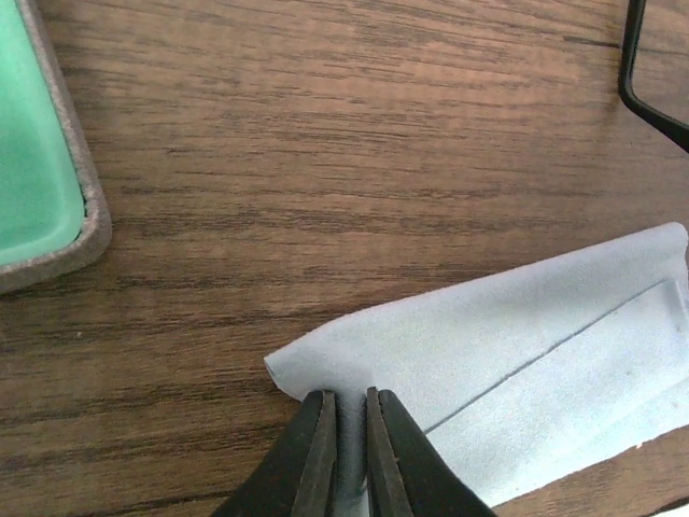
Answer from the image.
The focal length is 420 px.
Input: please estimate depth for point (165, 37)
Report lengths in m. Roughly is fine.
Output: Depth: 0.10 m.
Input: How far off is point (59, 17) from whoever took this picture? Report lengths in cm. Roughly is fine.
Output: Looks like 9 cm.
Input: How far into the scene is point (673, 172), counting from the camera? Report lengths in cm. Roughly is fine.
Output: Roughly 14 cm from the viewpoint.
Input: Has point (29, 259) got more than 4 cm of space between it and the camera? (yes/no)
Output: yes
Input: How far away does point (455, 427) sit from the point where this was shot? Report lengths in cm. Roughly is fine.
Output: Somewhere near 11 cm.
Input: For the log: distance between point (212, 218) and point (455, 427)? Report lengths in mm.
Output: Estimated: 79 mm.
